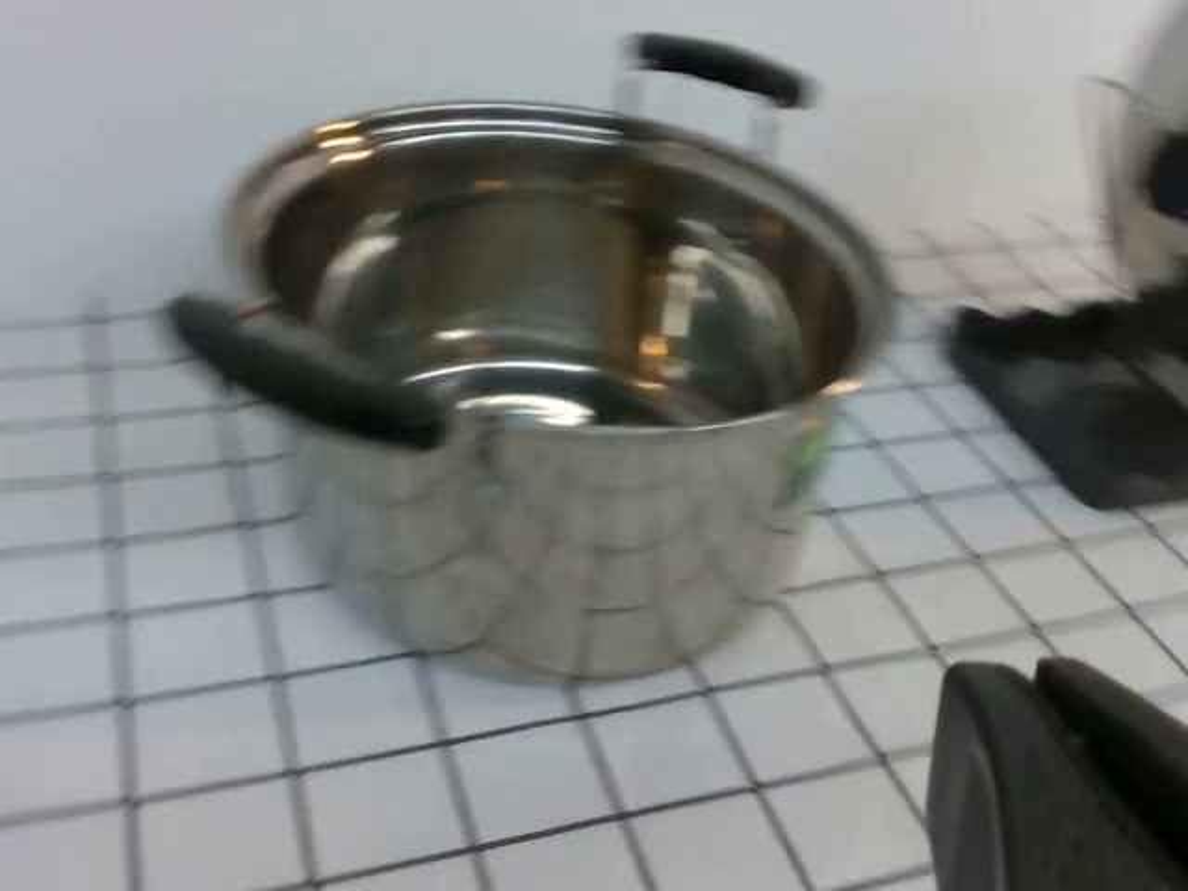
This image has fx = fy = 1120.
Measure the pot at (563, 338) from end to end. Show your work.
True span: about 20.7 cm
Edge pixels: (239, 263), (809, 491)
Apparent span = sqrt((809 - 239)^2 + (491 - 263)^2) = 614 px
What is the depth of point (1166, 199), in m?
0.516
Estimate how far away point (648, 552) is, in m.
0.361
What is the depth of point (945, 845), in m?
0.109
